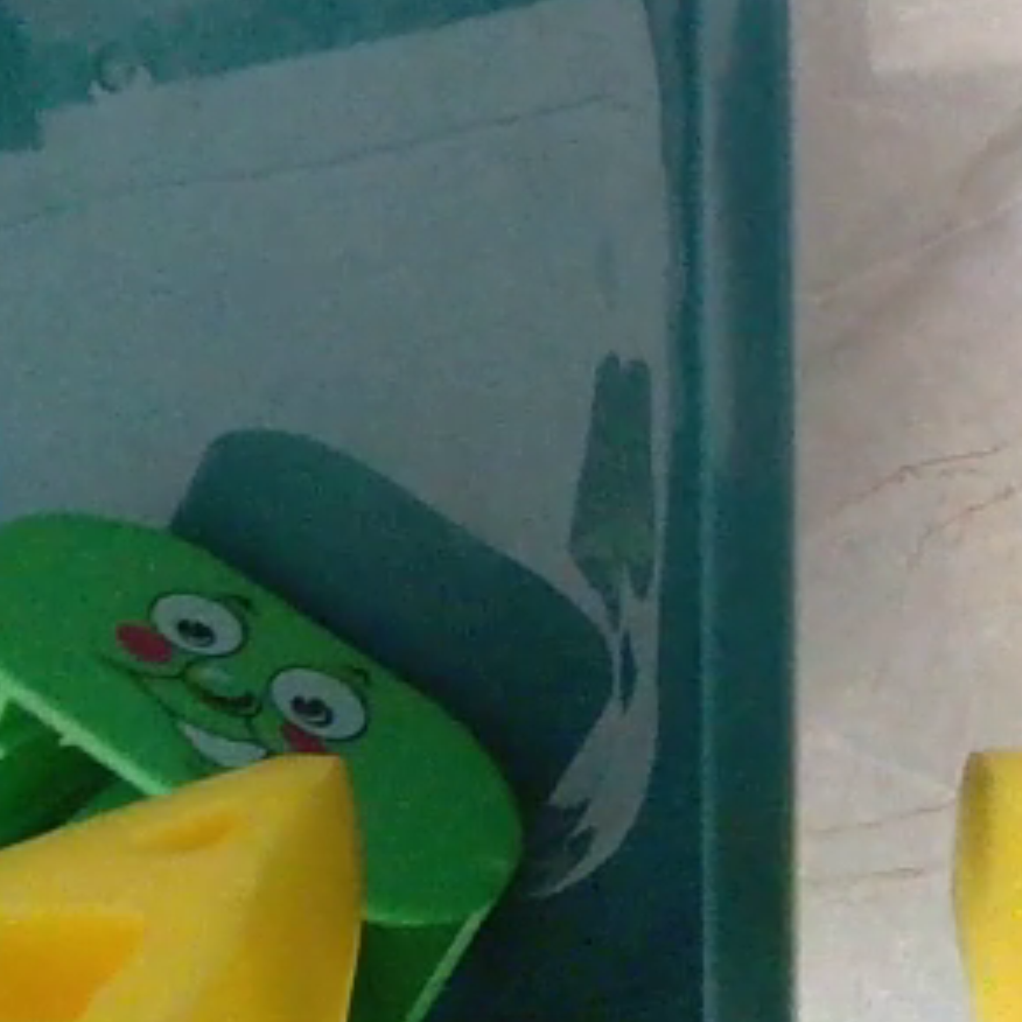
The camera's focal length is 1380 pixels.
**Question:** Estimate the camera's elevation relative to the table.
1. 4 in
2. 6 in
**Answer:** 2

